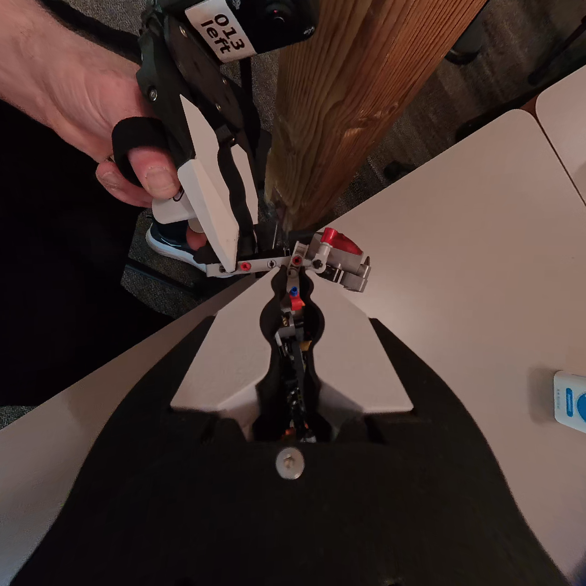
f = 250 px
Q: Is the wooden post located at (349, 95) nearer the camera than the white table located at (460, 253), or is it the reverse?
A: Of the two, the wooden post located at (349, 95) and the white table located at (460, 253), the one nearest the camera is the white table.
Q: Which lies at the greater depth: point (212, 0) or point (582, 96)?
A: Of point (212, 0) and point (582, 96), the more distant from the viewpoint is point (582, 96).
Q: If you measured from the camera, would point (562, 200) or point (440, 504) be closer?
A: In the comparison between point (562, 200) and point (440, 504), the closer to the camera is point (440, 504).
Q: From the camera's point of view, which is nearer: point (184, 206) or point (111, 294)?
A: Between point (184, 206) and point (111, 294), the one closer to the camera is point (184, 206).
Q: Need depth of point (406, 404) from the camera. Report lengths in meters.
A: Along the camera's viewing axis, point (406, 404) is 0.065 m out.
